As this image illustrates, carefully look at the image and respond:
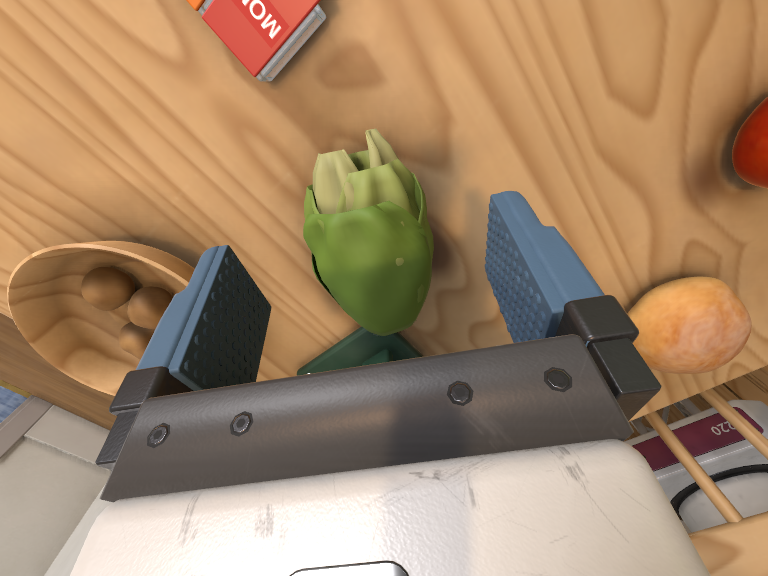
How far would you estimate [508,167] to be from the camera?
22.7 centimetres

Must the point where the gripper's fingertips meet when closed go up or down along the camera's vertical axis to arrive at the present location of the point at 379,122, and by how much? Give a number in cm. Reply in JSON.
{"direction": "up", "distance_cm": 9.4}

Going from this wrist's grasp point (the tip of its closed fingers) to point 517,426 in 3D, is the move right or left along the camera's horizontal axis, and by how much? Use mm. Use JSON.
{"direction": "right", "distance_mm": 30}

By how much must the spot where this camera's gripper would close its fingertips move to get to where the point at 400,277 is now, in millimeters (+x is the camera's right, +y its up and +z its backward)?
(17, -6, -71)

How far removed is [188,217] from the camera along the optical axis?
0.24 meters

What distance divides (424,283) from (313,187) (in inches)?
3.67

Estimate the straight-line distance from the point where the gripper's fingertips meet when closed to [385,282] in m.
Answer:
0.07

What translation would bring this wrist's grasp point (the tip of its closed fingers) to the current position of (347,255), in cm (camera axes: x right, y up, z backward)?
(-1.4, 0.7, -5.9)

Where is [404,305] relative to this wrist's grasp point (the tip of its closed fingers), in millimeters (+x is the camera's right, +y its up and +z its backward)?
(20, -23, -83)

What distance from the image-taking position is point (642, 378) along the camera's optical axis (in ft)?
0.21

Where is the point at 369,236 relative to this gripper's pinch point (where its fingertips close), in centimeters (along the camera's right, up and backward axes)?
(-0.1, 1.7, -5.5)

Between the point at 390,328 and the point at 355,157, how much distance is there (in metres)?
0.12

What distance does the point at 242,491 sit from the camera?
0.06 meters

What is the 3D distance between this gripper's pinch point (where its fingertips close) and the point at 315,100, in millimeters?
132

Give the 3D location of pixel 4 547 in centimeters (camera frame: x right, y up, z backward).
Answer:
(-134.8, -92.2, -116.5)

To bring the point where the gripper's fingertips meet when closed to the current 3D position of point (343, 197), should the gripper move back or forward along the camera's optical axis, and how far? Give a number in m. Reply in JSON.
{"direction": "forward", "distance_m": 0.054}

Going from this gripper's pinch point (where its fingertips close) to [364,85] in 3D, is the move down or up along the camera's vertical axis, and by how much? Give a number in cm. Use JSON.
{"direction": "up", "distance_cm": 11.1}

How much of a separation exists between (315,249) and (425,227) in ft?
0.23

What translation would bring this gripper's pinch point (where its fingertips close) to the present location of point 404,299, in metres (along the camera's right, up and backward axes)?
(0.020, -0.019, -0.079)

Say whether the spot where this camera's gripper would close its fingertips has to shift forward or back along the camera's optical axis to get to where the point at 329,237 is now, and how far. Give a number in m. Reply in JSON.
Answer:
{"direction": "forward", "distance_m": 0.055}
